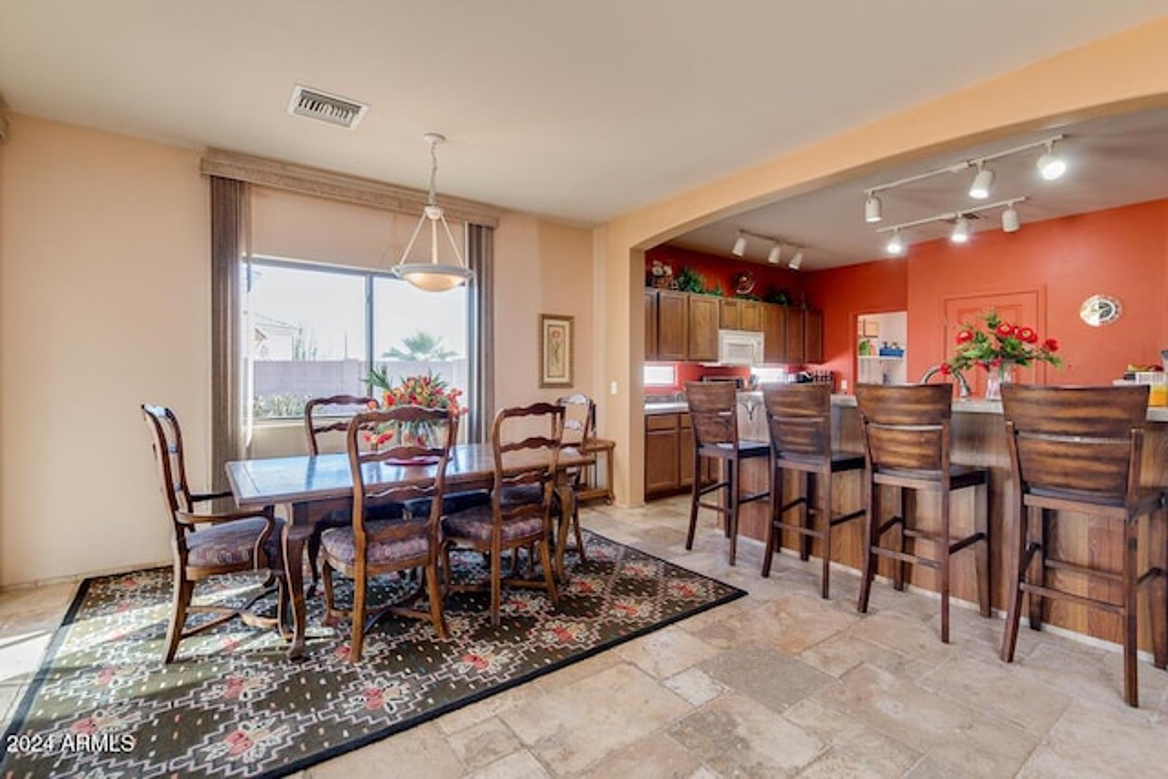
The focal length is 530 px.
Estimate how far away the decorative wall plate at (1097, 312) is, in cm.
472.3
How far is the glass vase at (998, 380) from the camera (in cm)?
317.6
